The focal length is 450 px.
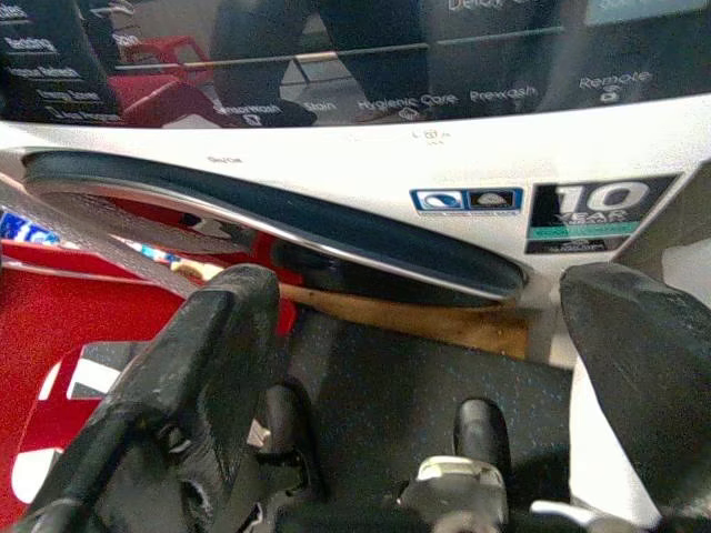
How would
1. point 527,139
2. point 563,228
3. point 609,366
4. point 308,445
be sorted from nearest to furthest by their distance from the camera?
1. point 609,366
2. point 527,139
3. point 563,228
4. point 308,445

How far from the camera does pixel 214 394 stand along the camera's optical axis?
65 millimetres

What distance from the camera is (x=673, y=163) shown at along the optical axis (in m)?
0.142

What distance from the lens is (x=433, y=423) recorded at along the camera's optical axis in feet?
2.068

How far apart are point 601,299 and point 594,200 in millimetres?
103

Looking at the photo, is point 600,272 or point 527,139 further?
point 527,139

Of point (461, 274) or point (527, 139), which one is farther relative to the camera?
point (461, 274)

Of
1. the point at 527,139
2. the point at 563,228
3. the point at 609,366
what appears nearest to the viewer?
the point at 609,366

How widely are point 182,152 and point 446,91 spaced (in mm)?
123

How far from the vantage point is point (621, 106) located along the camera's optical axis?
121mm

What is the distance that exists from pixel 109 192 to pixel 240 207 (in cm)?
7.6

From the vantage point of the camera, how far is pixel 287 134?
16.2 cm

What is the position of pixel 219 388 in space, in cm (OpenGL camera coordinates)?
(-2.0, -1.9, -6.7)

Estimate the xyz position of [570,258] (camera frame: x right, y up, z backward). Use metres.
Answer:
(0.110, 0.002, -0.231)

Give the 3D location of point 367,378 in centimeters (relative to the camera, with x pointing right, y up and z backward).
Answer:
(1.6, -17.8, -68.7)

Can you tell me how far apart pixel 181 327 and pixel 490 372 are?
0.610 meters

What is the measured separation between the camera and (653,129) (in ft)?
0.418

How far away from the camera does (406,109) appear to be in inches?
5.34

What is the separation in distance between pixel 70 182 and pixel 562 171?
0.230 m

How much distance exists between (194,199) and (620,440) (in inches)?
7.44

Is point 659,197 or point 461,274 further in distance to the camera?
point 461,274

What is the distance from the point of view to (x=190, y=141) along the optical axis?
0.185m

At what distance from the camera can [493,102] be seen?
5.00 inches
